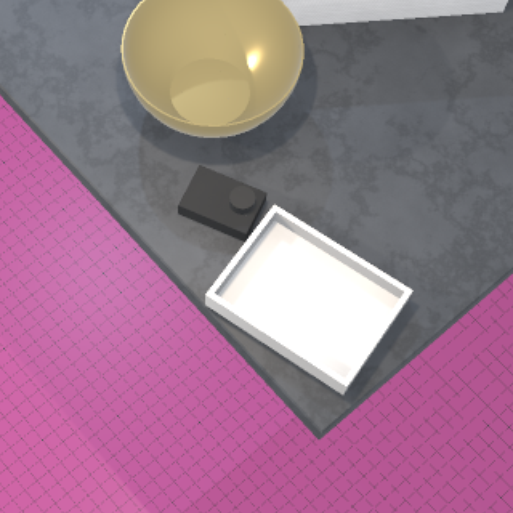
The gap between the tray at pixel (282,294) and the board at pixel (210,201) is 0.6 centimetres.
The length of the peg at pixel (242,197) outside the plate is 1.3 centimetres.
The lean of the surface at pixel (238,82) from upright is 88°.
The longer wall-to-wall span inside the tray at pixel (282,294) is 15.7 centimetres.
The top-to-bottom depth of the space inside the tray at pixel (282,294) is 2.1 centimetres.
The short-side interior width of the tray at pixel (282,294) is 11.4 centimetres.
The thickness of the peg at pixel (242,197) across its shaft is 2.7 centimetres.
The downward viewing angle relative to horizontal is 65°.
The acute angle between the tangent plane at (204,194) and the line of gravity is 90°.
